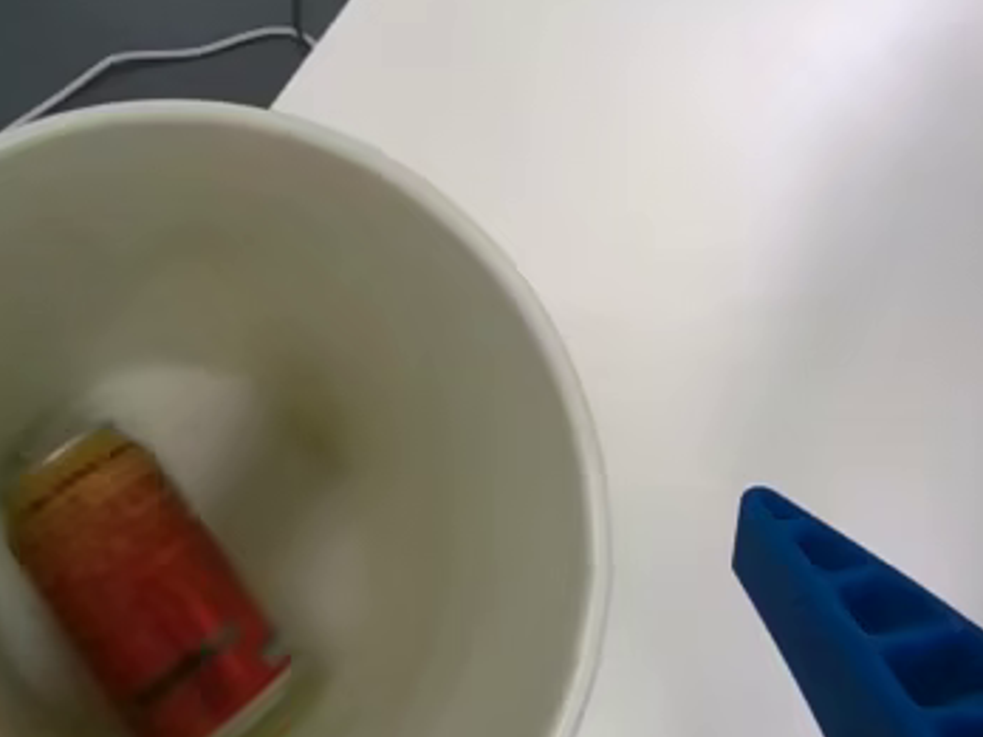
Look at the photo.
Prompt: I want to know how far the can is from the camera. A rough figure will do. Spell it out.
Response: three hundred fifty-three millimetres

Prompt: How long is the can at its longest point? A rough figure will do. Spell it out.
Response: one hundred seven millimetres

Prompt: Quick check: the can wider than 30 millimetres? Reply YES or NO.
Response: YES

